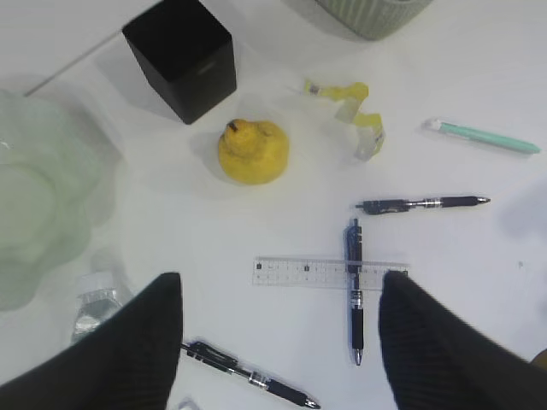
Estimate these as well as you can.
(1) what is distance of pixel [247, 96] to the camera
I need it in cm. Digits only.
Solution: 48.5
(2) Report the point-to-point distance between pixel [9, 79] and pixel [468, 290]. I need it in cm. Digits only.
Solution: 55.2
(3) Based on this photo, what's the distance between pixel [334, 68] and pixel [378, 32] (cm)? Digits only.
Solution: 6.2
(4) How far back from the lens is pixel [318, 152] (cm)? Digits only.
Solution: 47.1
